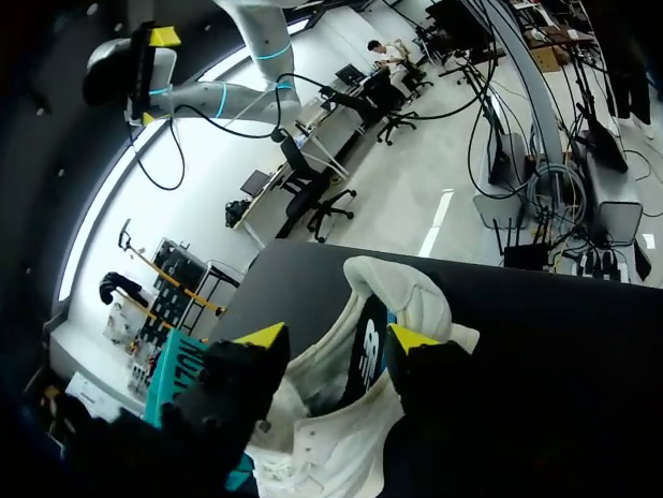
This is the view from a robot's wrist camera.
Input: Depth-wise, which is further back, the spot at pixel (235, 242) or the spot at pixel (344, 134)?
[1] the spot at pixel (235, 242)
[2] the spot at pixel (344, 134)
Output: 2
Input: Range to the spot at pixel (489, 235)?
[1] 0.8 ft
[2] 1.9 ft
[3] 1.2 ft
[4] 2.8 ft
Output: 4
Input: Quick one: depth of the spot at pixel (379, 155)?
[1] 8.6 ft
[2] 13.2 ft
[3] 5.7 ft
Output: 1
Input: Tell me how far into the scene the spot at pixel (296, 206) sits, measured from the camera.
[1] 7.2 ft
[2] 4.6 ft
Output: 1
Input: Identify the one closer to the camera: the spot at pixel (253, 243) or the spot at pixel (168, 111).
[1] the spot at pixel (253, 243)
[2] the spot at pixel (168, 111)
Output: 2
